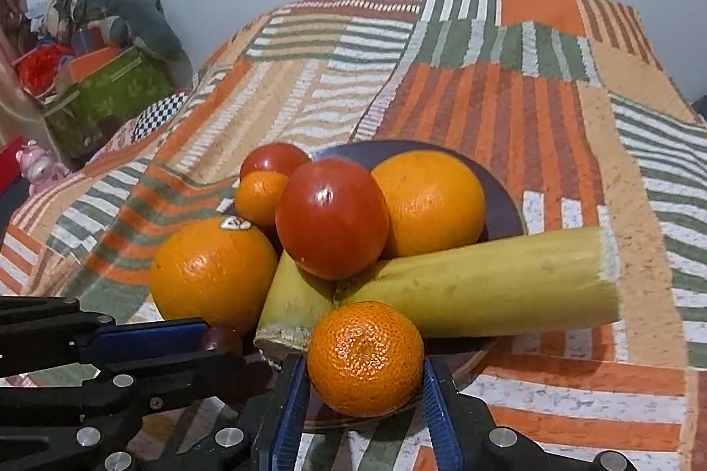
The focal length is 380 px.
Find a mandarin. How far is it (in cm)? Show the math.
Position in the image: (365, 355)
Edge pixels: (308, 369), (424, 351)
Span in the image = √((424 - 308)² + (369 - 351)²) = 117 px
Physical span ≈ 3.7 cm
Depth = focal length · physical span / span in the image = 380 · 3.7 / 117 = 12.0 cm
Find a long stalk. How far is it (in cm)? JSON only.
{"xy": [481, 285], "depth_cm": 12.0}
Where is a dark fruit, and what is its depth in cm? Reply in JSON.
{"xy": [218, 338], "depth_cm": 14.5}
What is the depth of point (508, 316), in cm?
11.7
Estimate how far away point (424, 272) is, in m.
0.135
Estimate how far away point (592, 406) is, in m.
0.127
